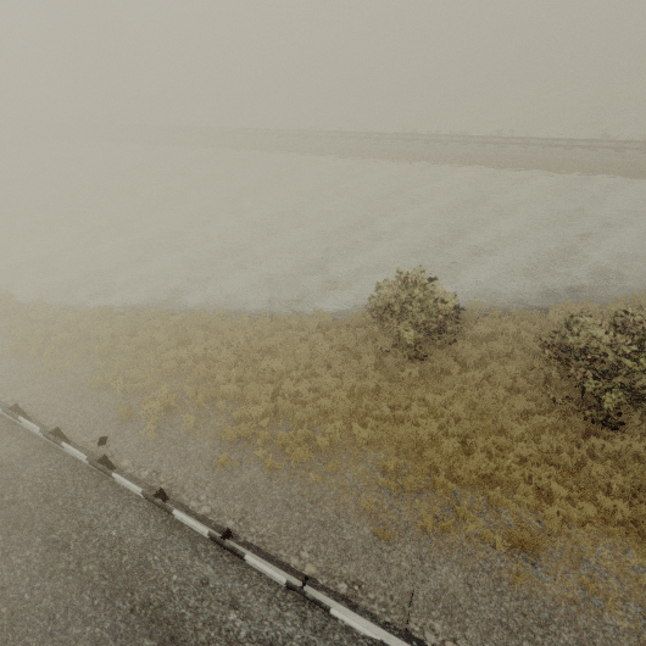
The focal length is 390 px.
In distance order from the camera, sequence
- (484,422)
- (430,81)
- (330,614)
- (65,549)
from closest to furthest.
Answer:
1. (330,614)
2. (65,549)
3. (484,422)
4. (430,81)

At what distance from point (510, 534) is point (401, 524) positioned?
2237 mm

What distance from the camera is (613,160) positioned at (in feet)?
80.7

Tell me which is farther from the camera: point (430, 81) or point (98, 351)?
point (430, 81)

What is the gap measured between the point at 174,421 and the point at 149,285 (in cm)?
973

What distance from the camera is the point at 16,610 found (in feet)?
25.9

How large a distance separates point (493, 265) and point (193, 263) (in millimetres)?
14962

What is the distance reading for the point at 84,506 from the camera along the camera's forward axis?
9.62 meters

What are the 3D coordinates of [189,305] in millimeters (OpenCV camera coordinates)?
(-5918, -777, 17273)

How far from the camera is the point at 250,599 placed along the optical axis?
7.75 metres

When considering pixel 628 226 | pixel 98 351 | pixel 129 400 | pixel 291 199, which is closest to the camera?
pixel 129 400

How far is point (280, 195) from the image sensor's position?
2800 centimetres

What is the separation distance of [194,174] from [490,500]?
3438 cm

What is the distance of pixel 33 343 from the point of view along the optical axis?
14915 mm

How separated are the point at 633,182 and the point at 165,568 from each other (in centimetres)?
3014

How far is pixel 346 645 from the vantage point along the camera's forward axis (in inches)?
277

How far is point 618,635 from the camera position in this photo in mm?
6970

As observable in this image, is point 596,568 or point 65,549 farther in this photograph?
point 65,549

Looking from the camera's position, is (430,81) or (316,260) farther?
(430,81)

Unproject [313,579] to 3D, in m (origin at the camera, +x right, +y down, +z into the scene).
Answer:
(-0.19, 5.35, 8.06)
